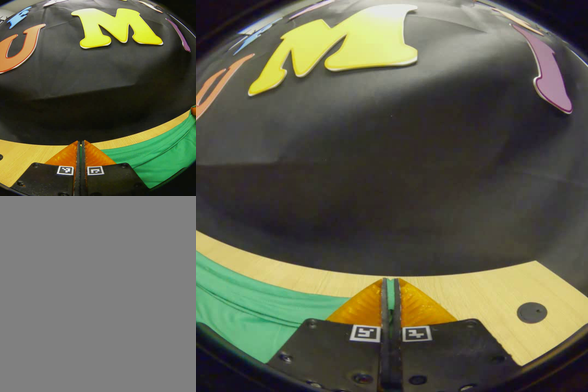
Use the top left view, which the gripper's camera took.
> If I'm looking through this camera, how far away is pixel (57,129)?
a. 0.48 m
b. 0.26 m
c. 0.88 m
b
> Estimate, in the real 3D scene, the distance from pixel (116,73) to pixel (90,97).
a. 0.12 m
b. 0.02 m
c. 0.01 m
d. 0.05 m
a
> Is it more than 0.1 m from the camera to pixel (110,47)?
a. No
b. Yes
b
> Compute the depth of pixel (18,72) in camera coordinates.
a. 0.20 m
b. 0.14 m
a
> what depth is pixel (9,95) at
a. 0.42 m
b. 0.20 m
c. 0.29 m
b
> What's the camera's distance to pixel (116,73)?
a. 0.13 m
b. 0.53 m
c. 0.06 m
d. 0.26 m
d
